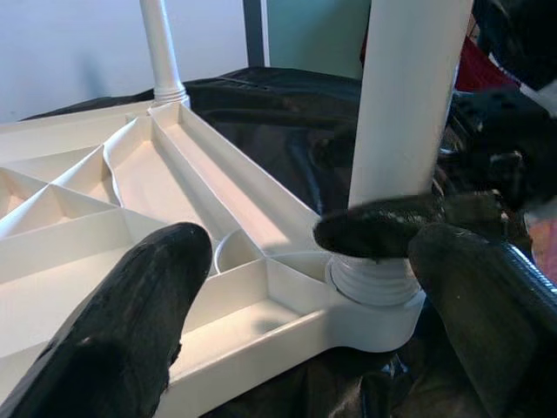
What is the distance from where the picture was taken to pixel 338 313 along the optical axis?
0.185 meters

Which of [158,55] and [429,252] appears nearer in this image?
[429,252]

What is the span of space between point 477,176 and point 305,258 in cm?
10.0

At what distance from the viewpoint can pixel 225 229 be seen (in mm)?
251

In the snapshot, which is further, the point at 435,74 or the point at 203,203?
the point at 203,203

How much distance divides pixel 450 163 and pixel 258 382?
142 mm

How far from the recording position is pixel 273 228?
26.1 cm

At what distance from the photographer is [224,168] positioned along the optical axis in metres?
0.350

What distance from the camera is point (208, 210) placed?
0.921 feet

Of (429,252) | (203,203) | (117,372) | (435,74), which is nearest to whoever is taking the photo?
(117,372)

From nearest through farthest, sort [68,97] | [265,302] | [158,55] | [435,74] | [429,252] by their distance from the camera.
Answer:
[429,252], [435,74], [265,302], [158,55], [68,97]

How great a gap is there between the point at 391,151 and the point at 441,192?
0.038 metres

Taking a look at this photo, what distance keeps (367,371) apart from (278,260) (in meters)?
0.075

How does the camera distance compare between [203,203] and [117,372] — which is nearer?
[117,372]

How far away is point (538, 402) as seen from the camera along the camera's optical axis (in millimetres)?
61

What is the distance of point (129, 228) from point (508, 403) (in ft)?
0.802

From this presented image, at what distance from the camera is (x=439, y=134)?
5.69 inches

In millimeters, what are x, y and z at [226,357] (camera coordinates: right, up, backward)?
(-26, -68, -160)

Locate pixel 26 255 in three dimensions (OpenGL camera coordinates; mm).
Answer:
(-166, -32, -229)

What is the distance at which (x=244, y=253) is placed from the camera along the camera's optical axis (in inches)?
8.87

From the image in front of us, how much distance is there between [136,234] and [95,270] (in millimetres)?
36

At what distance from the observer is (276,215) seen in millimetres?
266

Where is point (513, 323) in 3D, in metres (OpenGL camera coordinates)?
(0.041, -0.021, -0.063)
